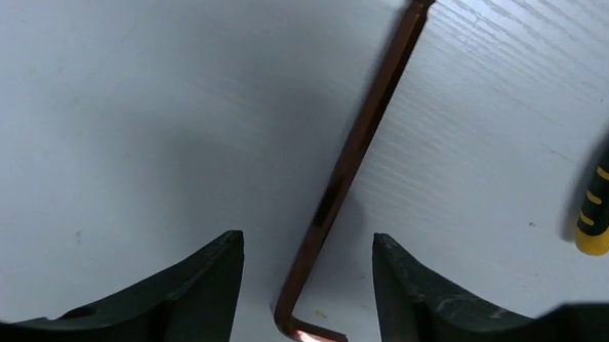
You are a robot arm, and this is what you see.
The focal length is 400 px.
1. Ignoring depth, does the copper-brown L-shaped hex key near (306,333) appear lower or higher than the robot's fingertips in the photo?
In the photo, the copper-brown L-shaped hex key near (306,333) appears lower than the robot's fingertips.
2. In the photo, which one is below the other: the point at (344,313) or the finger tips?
The point at (344,313) appears below the finger tips in the photo.
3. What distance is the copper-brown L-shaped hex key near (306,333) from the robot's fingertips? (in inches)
The fingertips are 2.6 inches from the copper-brown L-shaped hex key near (306,333).
